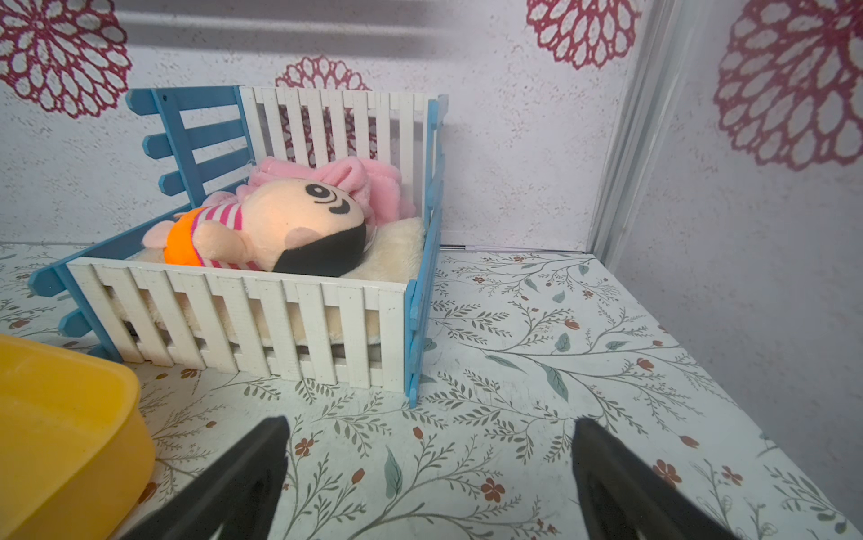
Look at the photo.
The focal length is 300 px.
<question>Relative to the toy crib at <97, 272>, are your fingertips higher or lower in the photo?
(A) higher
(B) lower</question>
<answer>B</answer>
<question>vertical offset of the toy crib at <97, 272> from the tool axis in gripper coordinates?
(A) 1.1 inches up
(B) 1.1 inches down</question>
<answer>B</answer>
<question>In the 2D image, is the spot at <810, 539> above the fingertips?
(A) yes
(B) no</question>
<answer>B</answer>
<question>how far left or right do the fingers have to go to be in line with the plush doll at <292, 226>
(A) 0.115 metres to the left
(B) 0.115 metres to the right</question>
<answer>A</answer>
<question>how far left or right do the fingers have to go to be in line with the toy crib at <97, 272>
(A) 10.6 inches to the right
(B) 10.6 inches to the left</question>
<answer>B</answer>
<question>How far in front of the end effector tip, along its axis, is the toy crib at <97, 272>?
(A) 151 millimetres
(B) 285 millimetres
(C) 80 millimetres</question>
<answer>A</answer>
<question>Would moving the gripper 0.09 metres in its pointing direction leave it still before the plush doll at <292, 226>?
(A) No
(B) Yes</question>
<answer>B</answer>
